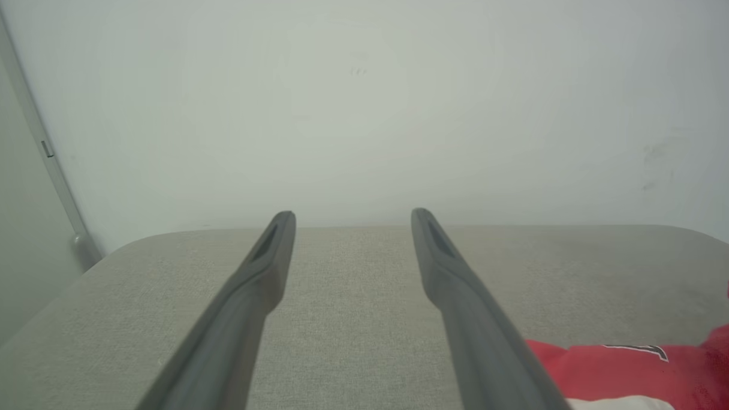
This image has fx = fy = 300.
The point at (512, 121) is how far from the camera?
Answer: ~631 mm
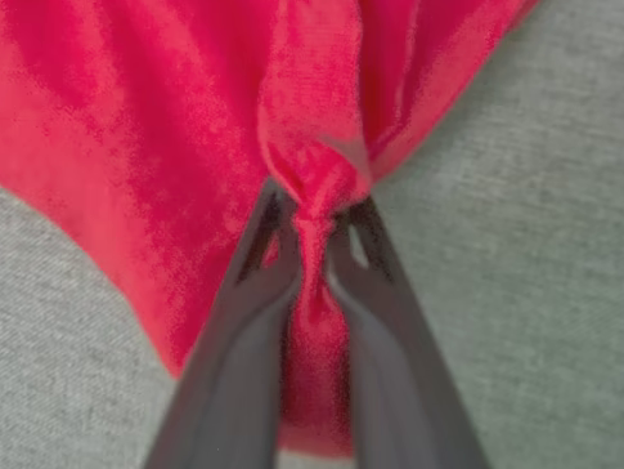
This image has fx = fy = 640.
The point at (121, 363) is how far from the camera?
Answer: ~142 mm
